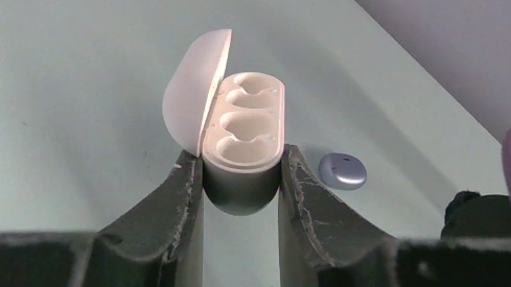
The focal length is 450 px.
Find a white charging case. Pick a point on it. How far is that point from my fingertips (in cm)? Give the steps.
Where the fingertips would meet: pixel (248, 156), depth ~ 14.9 cm
White charging case: pixel (223, 113), depth ~ 13.4 cm
Ahead = object depth - fingertip depth = 13.4 - 14.9 = -1.5 cm
Right of the fingertips ~ -0.7 cm
Down from the fingertips ~ -1.5 cm
Total distance = sqrt(ahead**2 + right**2 + down**2) = sqrt((-1.5)**2 + (-0.7)**2 + (-1.5)**2) = 2.2 cm
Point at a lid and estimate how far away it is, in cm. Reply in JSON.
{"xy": [192, 87], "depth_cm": 13.3}
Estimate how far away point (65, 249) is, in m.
0.04
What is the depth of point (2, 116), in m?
0.43
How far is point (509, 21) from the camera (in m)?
0.82
